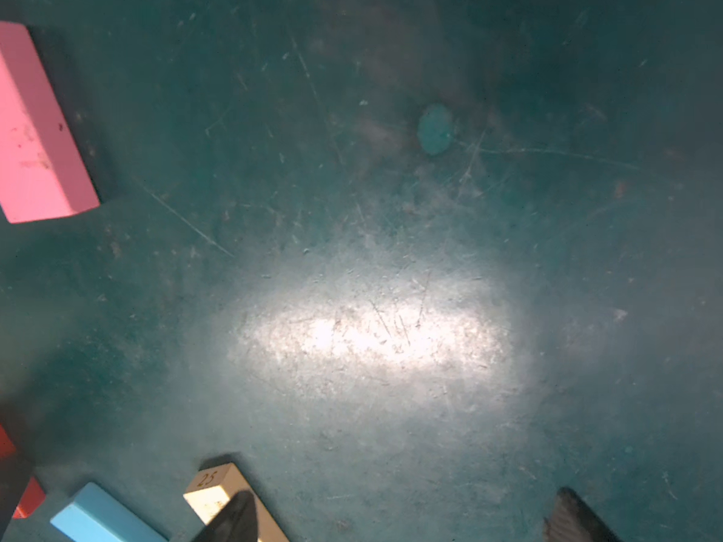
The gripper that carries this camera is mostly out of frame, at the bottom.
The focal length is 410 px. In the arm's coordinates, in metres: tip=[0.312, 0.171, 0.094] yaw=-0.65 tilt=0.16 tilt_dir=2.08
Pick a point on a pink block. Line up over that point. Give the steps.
Pink block: at (6, 116)
Where the gripper would land: (421, 331)
Gap right in the picture ~ -0.144 m
Gap up in the picture ~ 0.079 m
Picture right, in the arm's axes = (cos(yaw), sin(yaw)) = (cos(-0.65), sin(-0.65)) = (0.796, -0.605)
Picture up, in the arm's axes = (-sin(yaw), cos(yaw)) = (0.605, 0.796)
Move = gap right * picture right + gap up * picture up = -0.144 * (0.796, -0.605) + 0.079 * (0.605, 0.796) = (-0.067, 0.150) m
Goal = tip + move = (0.312, 0.171) + (-0.067, 0.150) = (0.245, 0.321) m
Distance to move = sqrt((-0.067)**2 + 0.150**2) = 0.164 m
Lined up before moving (within 0.02 m)? 0.164 >= 0.02, so no
